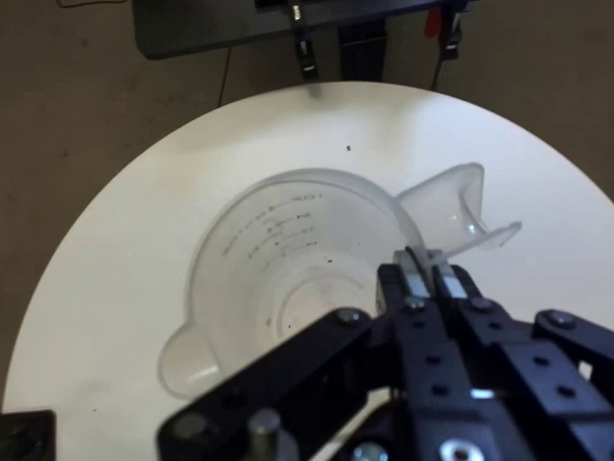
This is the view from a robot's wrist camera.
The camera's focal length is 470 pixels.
The estimated depth of pixel [560, 401] from the camera is 85mm.
The vector from pixel [347, 149] to pixel [524, 181] has a length of 249mm.
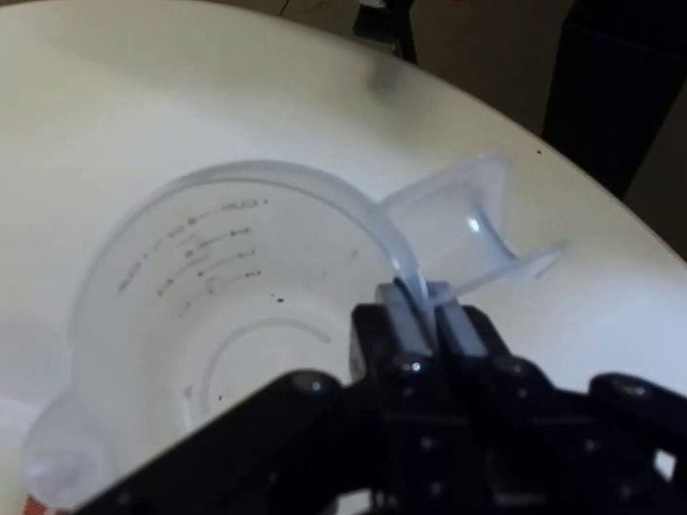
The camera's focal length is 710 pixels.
The estimated depth of pixel [270, 64] from the camera is 401mm.
The vector from pixel [41, 13] to pixel [270, 64] has a length of 170mm.
